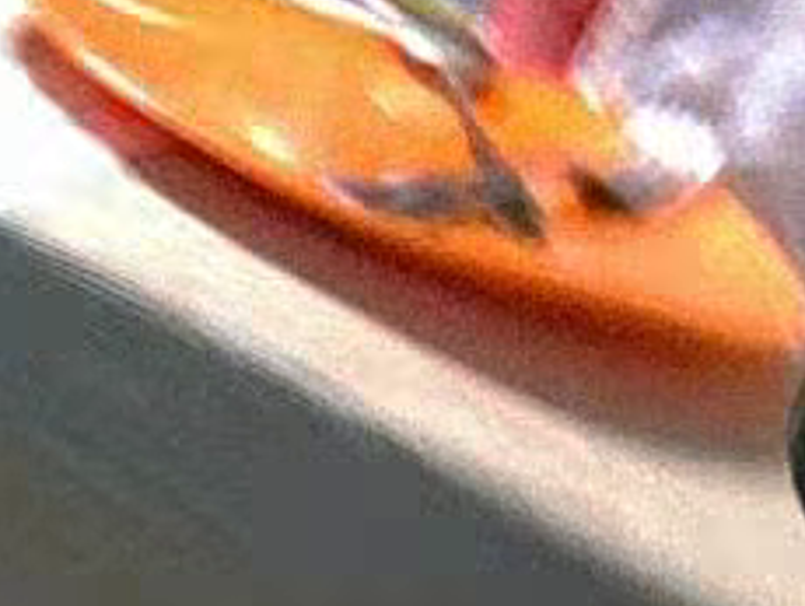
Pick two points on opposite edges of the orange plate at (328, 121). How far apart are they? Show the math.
True size: about 21.2 cm
Edges: (39, 25), (796, 278)
Apparent size = sqrt((796 - 39)^2 + (278 - 25)^2) = 798 px
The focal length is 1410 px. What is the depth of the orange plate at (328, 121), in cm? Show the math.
Distance = focal length * true size / apparent size = 1410 * 21.2 / 798 = 37.5 cm
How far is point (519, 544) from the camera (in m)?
0.241
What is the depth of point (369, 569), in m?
0.255
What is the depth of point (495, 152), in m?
0.422
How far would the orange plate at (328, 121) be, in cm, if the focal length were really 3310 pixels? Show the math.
Distance = focal length * true size / apparent size = 3310 * 21.2 / 798 = 87.9 cm
